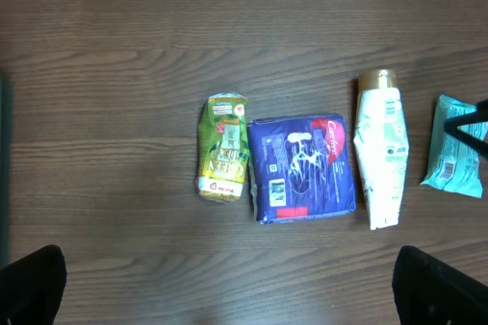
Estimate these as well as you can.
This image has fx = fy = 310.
Which vertical line of a 3x3 composition grid lies farther from the pale green printed packet located at 451,176: right or left?

Left

Does nudging the pale green printed packet located at 451,176 on its right side, as the camera sees it, move it farther or closer, relative to the purple pack?

Closer

